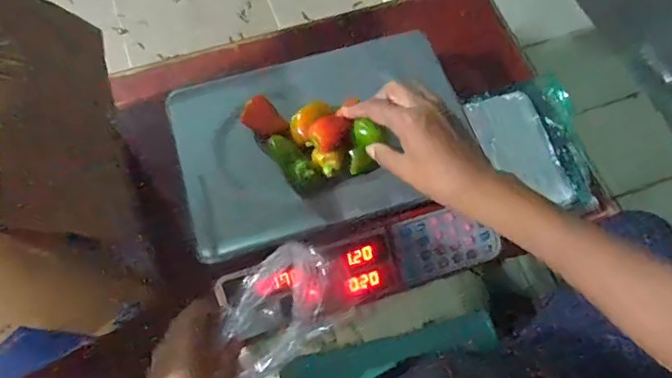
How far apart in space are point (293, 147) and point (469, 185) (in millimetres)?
230

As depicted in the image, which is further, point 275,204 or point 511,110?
point 511,110

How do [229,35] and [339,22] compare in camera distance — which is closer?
[339,22]

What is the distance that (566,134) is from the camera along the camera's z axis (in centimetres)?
68.9

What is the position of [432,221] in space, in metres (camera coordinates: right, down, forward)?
(0.112, 0.038, 0.574)

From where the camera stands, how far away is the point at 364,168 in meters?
0.557

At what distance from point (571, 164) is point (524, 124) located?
85 millimetres

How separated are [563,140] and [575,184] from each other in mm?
66

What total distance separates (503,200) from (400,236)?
0.192 meters

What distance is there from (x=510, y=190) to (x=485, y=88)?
36.8 centimetres

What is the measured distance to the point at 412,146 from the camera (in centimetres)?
42.0

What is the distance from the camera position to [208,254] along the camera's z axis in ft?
1.787

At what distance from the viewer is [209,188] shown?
0.560m

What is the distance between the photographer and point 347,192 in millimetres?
558

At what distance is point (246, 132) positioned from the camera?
22.81 inches

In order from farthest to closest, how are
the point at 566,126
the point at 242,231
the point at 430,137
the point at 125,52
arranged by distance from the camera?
the point at 125,52 → the point at 566,126 → the point at 242,231 → the point at 430,137

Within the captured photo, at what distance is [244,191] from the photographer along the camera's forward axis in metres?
0.560

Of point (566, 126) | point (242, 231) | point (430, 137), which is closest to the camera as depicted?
point (430, 137)

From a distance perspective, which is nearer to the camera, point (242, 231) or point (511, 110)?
point (242, 231)

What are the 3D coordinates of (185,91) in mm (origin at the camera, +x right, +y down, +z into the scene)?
(-190, -124, 624)

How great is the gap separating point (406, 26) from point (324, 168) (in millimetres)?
303

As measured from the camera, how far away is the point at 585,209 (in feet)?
2.144

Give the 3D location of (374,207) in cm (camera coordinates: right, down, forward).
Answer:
(4.4, 2.1, 56.5)
